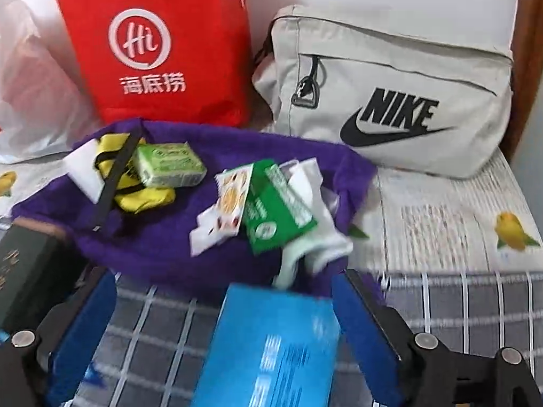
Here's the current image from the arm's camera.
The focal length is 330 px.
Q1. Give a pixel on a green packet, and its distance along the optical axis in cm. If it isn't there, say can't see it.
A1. (274, 214), 27.8 cm

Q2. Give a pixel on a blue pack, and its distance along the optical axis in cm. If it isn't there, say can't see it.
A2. (261, 399), 17.2 cm

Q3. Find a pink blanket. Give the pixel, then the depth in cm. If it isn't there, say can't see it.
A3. can't see it

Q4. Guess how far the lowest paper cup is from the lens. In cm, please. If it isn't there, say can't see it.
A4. can't see it

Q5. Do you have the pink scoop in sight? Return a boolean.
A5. False

